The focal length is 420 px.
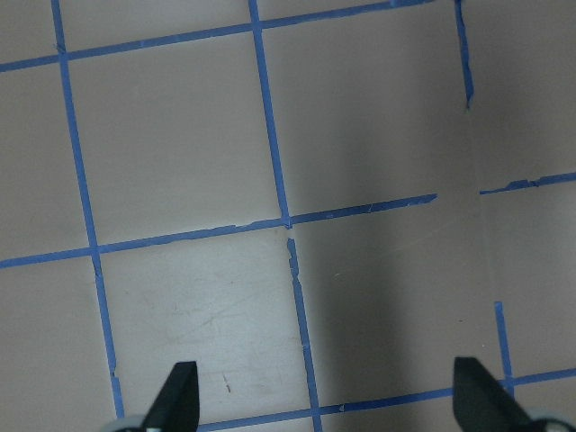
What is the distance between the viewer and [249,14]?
0.51m

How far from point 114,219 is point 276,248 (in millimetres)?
203

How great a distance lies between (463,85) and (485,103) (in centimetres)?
3.5

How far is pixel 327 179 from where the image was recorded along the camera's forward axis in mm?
511

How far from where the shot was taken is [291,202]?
1.679ft

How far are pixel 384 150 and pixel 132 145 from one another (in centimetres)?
30.8

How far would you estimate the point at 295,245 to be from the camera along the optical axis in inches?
20.19

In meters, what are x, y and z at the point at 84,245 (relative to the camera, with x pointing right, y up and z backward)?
(-0.255, -0.034, -0.515)

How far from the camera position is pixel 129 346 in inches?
20.38

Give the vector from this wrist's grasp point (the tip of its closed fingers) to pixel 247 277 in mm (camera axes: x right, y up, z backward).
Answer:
(-66, -17, -354)

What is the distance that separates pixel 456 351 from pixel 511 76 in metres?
0.34

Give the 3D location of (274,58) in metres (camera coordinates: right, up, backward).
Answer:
(-0.019, 0.193, -0.508)

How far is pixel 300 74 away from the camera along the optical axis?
1.666ft

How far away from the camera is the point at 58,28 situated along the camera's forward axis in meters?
0.51

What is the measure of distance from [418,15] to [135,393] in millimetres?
580

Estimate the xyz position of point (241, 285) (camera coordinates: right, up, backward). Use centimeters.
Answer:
(-6.0, -8.4, -51.5)

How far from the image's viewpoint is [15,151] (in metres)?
0.51

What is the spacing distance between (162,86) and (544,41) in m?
0.47

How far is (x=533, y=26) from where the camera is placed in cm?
50.4

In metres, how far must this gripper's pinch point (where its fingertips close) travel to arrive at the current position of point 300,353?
0.37

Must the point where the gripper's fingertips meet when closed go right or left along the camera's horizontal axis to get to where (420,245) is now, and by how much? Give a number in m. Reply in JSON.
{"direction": "right", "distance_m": 0.147}

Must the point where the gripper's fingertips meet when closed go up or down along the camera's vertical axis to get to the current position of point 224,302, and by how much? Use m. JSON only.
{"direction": "down", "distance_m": 0.048}
